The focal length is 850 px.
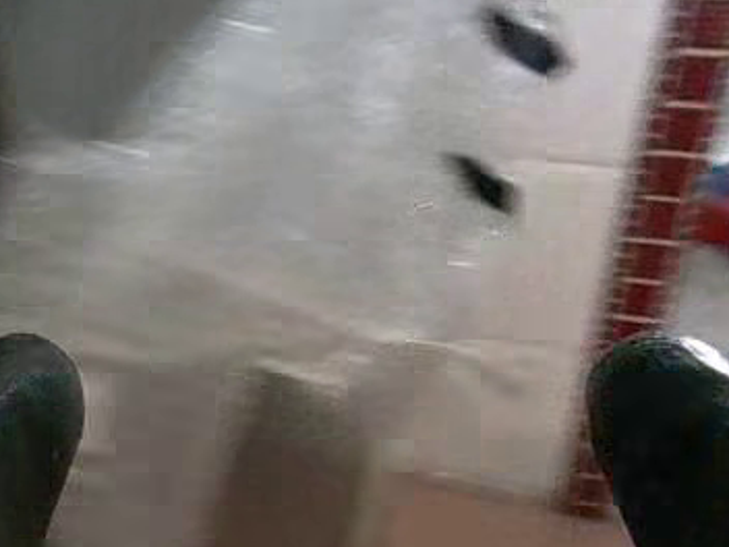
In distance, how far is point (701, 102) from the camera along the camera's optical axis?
2.556 feet

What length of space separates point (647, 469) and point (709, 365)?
1.3 cm

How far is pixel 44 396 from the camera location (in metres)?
0.085

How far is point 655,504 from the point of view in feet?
0.290

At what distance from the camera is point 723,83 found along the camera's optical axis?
2.521 ft

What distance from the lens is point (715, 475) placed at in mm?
77

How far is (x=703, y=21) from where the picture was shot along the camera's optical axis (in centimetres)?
74.9

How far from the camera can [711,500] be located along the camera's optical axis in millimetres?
78

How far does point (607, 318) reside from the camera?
0.912 meters

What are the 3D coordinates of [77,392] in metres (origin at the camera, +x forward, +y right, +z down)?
(0.099, -0.035, 0.014)

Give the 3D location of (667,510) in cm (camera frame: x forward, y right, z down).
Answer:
(8.6, 3.0, 2.4)

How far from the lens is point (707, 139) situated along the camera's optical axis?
79.6 cm

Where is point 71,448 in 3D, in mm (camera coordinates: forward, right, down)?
(96, -35, 21)
